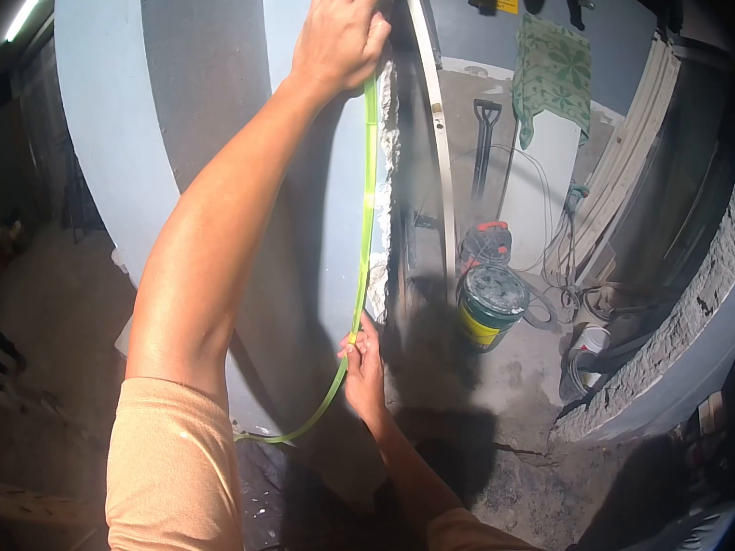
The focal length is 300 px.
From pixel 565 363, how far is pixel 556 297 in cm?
46.2

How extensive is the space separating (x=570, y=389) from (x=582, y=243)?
90.3 cm

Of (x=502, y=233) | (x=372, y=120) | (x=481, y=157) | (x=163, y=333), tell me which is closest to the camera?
(x=163, y=333)

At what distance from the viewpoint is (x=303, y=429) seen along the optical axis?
586 mm

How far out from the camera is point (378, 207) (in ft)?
1.308

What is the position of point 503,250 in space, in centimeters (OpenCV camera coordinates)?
(66.2, -12.5, 133.1)

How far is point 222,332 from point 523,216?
1673 mm

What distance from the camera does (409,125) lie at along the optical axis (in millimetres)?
1423

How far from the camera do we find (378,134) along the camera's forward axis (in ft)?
1.086

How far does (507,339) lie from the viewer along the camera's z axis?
4.352 feet

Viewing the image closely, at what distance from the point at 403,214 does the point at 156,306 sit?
1.455 m

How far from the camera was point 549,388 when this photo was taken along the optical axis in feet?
3.542

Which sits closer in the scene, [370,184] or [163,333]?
[163,333]

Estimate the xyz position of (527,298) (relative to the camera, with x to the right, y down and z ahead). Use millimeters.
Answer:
(671, 86, 1109)

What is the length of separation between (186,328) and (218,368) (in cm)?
4.7

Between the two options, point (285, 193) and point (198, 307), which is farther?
point (285, 193)

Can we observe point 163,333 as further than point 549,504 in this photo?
No

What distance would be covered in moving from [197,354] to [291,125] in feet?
0.679

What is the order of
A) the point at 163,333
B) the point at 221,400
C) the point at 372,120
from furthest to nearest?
the point at 372,120
the point at 221,400
the point at 163,333

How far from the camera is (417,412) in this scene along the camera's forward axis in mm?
1076

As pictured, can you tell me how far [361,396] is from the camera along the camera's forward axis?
0.465 metres

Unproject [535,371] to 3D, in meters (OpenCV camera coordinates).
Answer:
(0.780, 0.426, 1.152)

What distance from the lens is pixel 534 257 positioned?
1586mm
